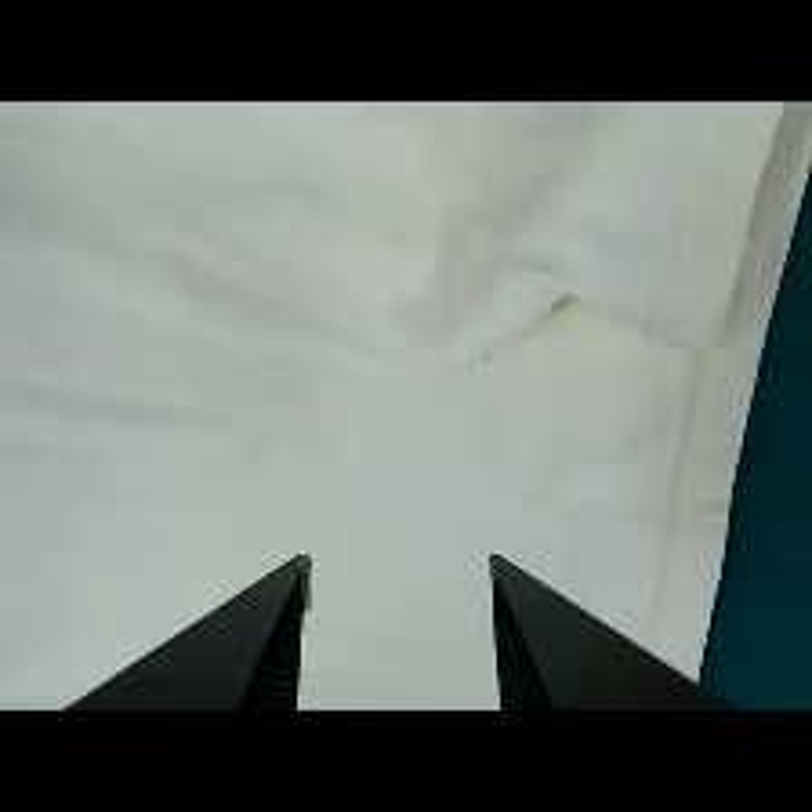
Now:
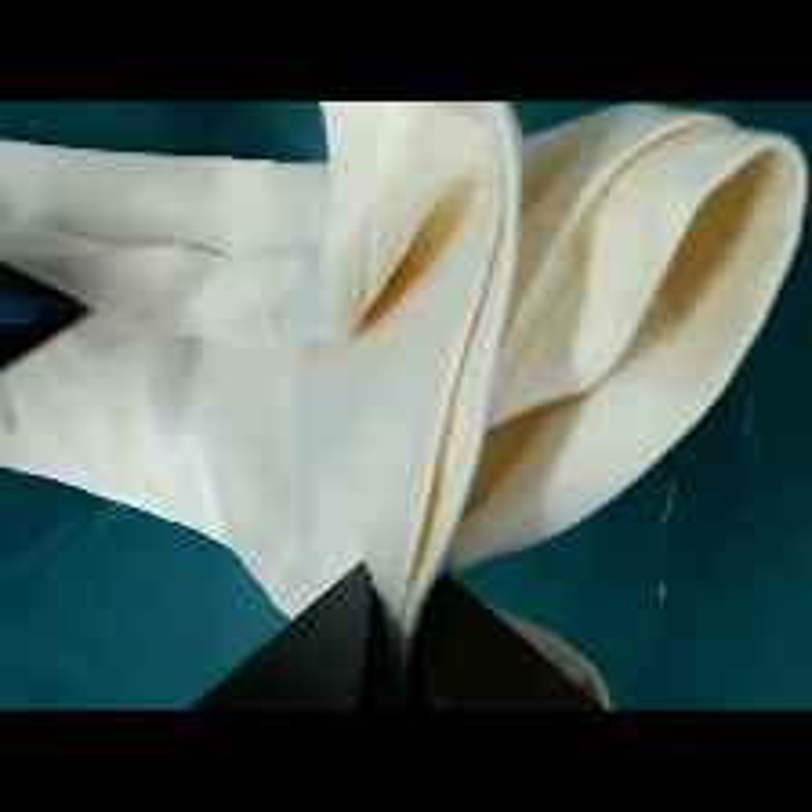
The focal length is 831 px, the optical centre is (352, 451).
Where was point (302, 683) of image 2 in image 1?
on the gripper
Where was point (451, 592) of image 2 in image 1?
on the gripper
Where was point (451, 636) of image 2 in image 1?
on the gripper
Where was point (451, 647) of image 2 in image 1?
on the gripper
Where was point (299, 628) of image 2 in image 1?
on the gripper
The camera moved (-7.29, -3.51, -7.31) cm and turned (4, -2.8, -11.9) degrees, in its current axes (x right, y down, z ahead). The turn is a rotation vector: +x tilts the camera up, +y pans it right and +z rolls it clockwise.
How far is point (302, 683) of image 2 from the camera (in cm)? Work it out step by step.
In image 1: it moves with the camera, so can't triangulate
Estimated depth ≈ 11.1 cm
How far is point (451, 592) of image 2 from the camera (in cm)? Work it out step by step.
In image 1: it moves with the camera, so can't triangulate
Estimated depth ≈ 14.4 cm
